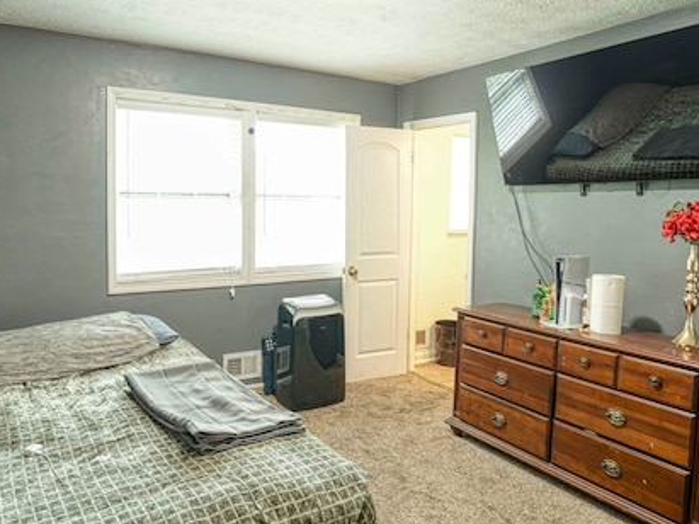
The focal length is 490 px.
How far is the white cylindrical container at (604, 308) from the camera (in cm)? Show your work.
Edge pixels: (606, 273), (604, 335)
Actual span ~ 31.5 cm
Apparent span = sqrt((606 - 604)**2 + (335 - 273)**2) = 62 px
Depth = focal length * actual span / apparent span = 490 * 31.5 / 62 = 249.0 cm
